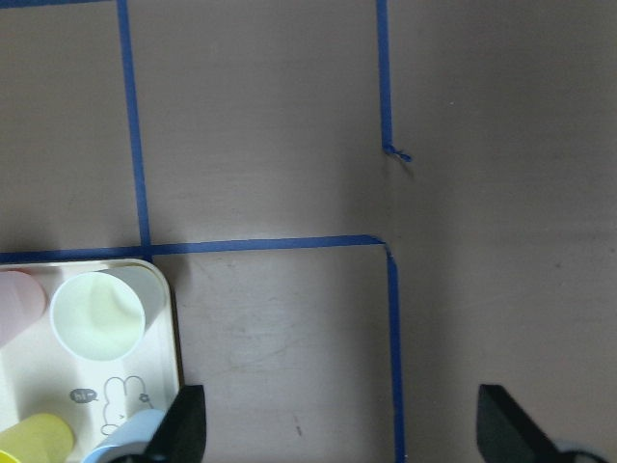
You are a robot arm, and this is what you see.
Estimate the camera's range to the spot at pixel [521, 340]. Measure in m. 0.441 metres.
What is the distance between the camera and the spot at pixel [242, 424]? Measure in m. 0.460 metres.
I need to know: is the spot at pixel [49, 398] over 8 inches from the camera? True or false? True.
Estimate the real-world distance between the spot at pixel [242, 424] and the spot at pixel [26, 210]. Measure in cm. 30.5 centimetres.
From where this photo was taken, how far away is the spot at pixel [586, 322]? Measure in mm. 437 millimetres.
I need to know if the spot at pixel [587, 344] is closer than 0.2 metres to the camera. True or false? False.
